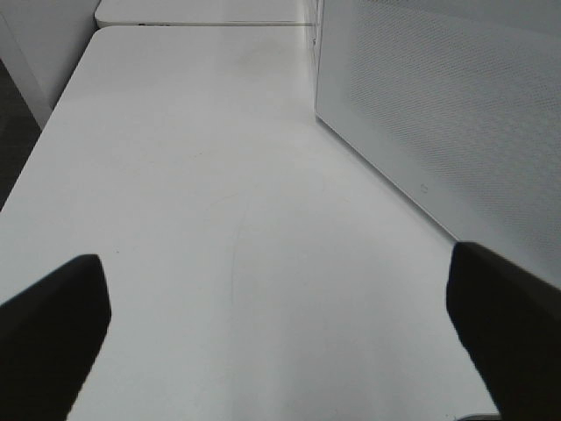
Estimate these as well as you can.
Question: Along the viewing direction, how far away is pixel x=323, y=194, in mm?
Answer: 475

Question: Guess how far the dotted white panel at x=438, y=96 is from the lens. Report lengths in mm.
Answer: 347

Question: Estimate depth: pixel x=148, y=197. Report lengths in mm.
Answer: 473

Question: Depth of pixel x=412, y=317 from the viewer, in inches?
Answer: 14.9

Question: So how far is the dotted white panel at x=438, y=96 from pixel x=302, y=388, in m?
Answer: 0.253

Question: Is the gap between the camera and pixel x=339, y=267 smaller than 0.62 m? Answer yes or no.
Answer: yes

